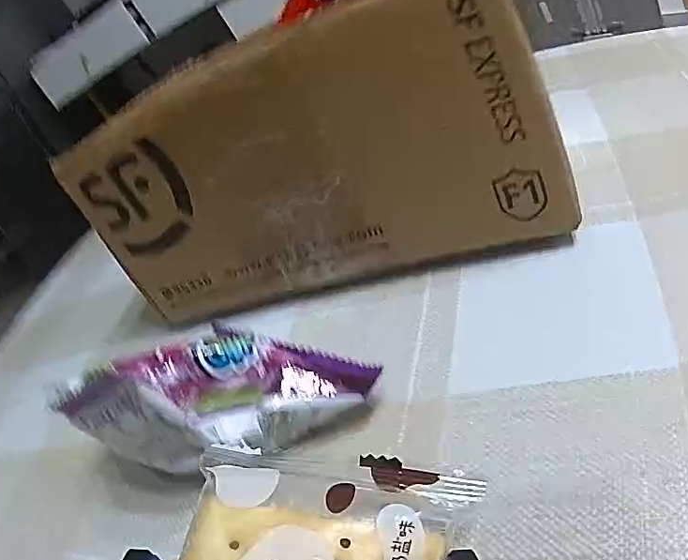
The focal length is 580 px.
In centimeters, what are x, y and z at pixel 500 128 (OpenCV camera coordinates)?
(5.7, -5.7, 20.2)

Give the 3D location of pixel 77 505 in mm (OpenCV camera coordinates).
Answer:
(-131, 105, 244)

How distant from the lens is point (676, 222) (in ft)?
0.689

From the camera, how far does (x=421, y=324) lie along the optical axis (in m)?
0.230

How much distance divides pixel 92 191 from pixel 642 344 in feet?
0.809

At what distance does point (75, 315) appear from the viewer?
1.439 feet

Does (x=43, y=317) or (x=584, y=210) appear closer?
(x=584, y=210)

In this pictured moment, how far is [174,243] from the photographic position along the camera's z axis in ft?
0.894

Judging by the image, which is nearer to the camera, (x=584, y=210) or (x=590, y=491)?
(x=590, y=491)

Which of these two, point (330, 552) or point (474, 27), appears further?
point (474, 27)

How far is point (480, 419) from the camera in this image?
0.589ft

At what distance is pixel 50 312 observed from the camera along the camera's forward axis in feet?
1.567

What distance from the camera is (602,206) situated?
239 mm

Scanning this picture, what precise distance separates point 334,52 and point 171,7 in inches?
67.29

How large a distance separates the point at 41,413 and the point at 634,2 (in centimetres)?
161.9

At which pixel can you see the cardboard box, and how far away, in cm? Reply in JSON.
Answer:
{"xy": [321, 146], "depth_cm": 22.3}

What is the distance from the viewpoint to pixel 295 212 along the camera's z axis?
0.806 ft

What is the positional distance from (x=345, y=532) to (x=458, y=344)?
0.111 metres
